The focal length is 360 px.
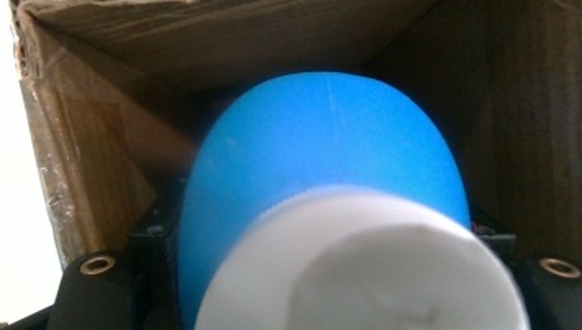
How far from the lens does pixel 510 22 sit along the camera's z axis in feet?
0.246

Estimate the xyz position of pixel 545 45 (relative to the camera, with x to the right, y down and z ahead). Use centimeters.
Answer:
(4.9, -2.3, 7.2)

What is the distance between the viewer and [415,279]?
5.5cm

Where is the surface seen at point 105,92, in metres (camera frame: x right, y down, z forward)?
(-0.039, -0.015, 0.073)

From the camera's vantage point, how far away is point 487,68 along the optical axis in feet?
0.265

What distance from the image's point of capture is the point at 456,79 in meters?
0.092

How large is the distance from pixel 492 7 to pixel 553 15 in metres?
0.011

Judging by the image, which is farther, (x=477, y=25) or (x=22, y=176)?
(x=22, y=176)

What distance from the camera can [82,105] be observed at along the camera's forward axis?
2.52 inches

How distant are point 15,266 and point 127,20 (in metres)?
0.273

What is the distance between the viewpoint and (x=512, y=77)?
0.081m

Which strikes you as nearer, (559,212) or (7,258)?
(559,212)

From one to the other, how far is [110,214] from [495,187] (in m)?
0.087

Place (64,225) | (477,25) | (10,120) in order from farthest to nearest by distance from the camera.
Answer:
(10,120), (477,25), (64,225)

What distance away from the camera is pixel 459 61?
0.089 metres

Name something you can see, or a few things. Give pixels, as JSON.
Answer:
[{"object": "brown box walls", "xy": [250, 32]}]

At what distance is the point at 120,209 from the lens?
0.075 meters
